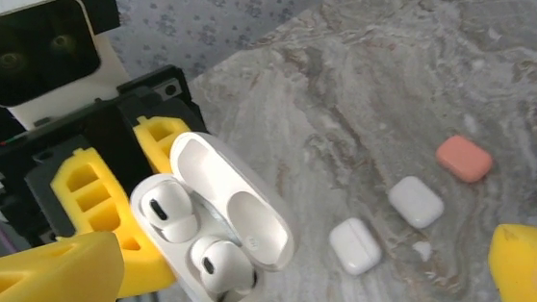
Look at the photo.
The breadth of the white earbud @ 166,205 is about 0.5in.
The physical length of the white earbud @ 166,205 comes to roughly 0.8in.
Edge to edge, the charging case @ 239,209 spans 2.0in.
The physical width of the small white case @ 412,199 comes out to 2.2in.
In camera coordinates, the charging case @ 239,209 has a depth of 4.9in.
